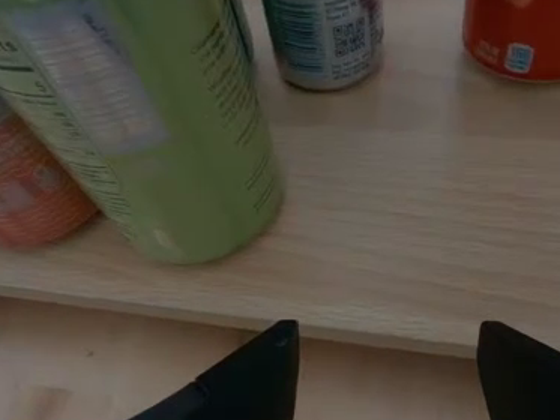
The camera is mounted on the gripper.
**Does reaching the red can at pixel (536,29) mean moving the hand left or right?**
Right.

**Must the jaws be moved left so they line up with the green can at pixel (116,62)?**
Yes.

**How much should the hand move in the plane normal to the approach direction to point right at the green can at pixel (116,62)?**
Left: 64 millimeters, up: 61 millimeters.

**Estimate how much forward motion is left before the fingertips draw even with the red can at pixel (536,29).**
Roughly 115 millimeters.

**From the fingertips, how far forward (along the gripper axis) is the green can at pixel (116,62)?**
Roughly 25 millimeters.

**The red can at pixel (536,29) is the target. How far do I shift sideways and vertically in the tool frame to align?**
Right: 64 millimeters, up: 77 millimeters.

